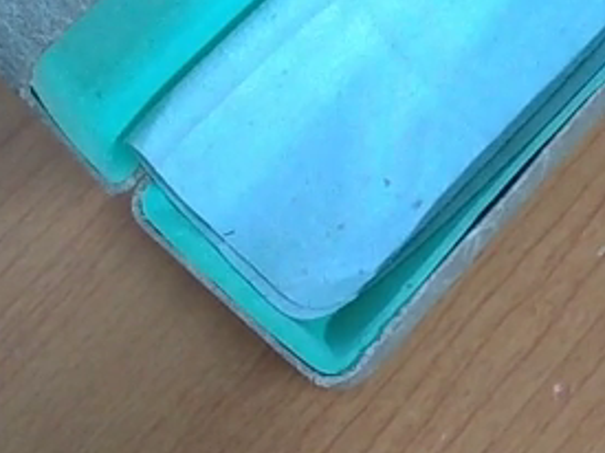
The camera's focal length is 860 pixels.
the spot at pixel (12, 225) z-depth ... 212 mm
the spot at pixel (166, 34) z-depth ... 171 mm
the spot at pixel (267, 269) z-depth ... 193 mm
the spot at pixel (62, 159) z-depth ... 216 mm
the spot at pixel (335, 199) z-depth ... 199 mm
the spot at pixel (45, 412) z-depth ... 195 mm
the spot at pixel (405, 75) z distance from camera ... 206 mm
